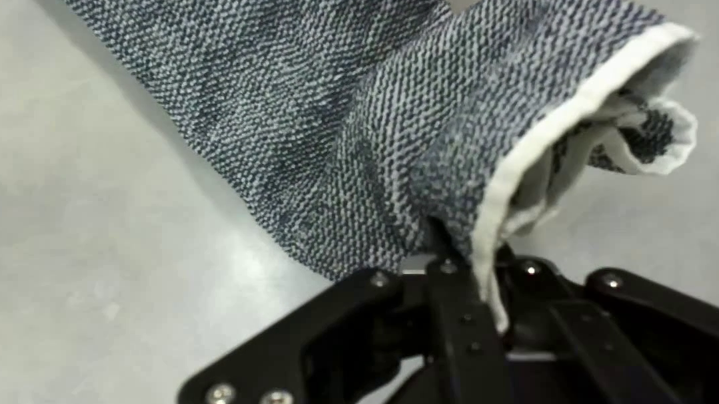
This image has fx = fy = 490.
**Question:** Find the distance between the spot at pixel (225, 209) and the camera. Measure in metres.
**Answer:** 0.275

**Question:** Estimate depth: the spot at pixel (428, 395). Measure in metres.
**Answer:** 0.087

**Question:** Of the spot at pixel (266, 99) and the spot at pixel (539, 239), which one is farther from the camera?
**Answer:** spot at pixel (539, 239)

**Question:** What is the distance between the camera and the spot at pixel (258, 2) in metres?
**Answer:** 0.227

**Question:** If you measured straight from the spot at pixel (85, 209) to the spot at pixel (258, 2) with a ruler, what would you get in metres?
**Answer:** 0.145

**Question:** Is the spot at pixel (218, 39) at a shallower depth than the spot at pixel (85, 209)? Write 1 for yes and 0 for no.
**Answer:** 1

